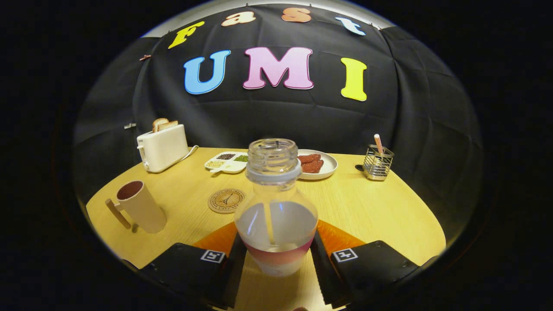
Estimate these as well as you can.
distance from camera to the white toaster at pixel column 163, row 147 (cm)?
39.8 centimeters.
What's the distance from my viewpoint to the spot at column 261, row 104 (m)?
0.655 meters.
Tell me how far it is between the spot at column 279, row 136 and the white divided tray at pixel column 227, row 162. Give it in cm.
33.9 centimeters.
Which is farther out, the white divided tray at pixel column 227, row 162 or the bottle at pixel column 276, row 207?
The white divided tray.
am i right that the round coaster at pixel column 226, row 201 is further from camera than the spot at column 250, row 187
No.
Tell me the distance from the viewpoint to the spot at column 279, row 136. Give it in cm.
72.0 centimeters.
